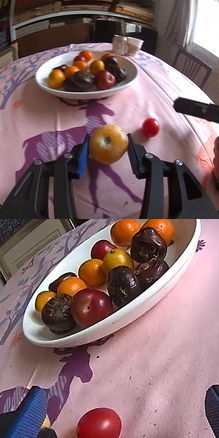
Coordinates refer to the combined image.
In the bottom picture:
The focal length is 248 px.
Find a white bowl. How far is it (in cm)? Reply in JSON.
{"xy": [189, 251], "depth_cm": 20.6}
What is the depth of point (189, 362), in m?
0.172
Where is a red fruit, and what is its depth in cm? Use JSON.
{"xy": [99, 428], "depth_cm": 15.0}
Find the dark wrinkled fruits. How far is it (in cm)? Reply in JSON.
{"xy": [124, 286], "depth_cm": 21.8}
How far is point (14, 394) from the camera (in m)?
0.271
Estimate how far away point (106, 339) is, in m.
0.245
